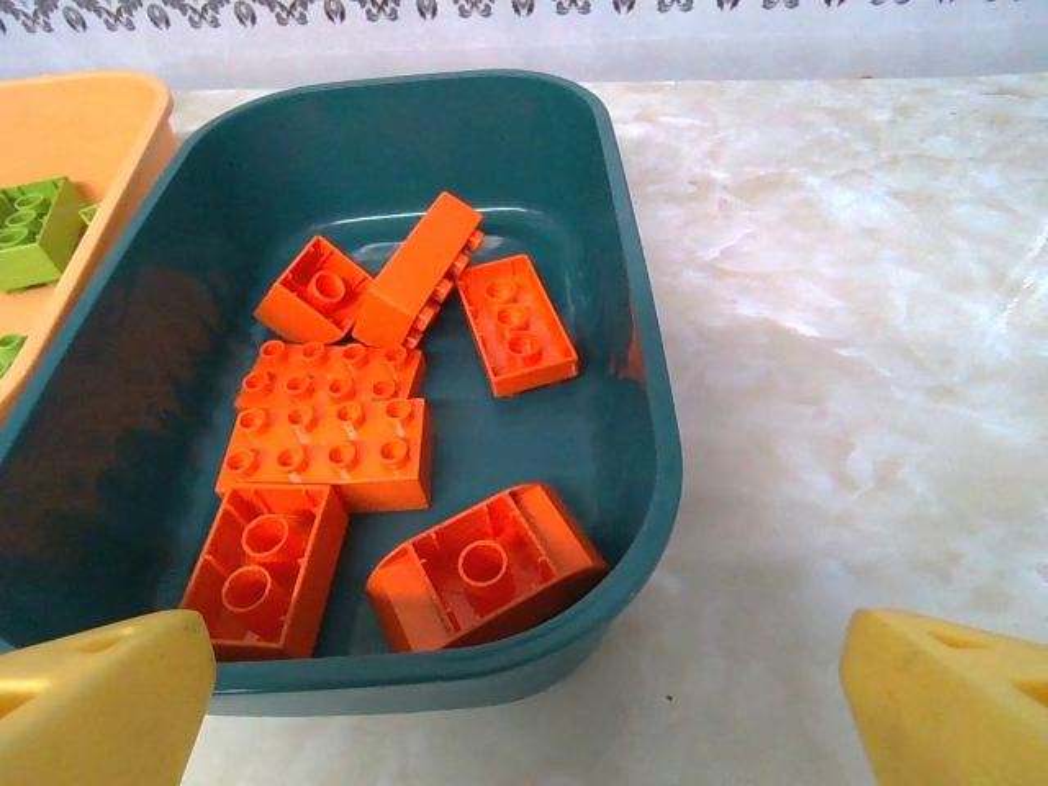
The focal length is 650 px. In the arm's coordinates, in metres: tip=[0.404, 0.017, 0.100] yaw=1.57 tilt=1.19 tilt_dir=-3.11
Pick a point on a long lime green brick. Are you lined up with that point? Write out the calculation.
Long lime green brick: at (41, 220)
Going straight down, the gripper lands at: (556, 782)
Offset right in the picture ≈ -0.232 m
Offset up in the picture ≈ 0.229 m
Picture right, in the arm's axes = (cos(yaw), sin(yaw)) = (cos(1.57), sin(1.57)) = (0.001, 1.000)
Picture up, in the arm's axes = (-sin(yaw), cos(yaw)) = (-1.000, 0.001)
Move = offset right × picture right + offset up × picture up = -0.232 × (0.001, 1.000) + 0.229 × (-1.000, 0.001) = (-0.229, -0.232) m
New position = tip + move = (0.404, 0.017) + (-0.229, -0.232) = (0.175, -0.215) m
Distance to move = √((-0.229)² + (-0.232)²) = 0.326 m
Lined up (within 0.02 m)? 0.326 ≥ 0.02, so no
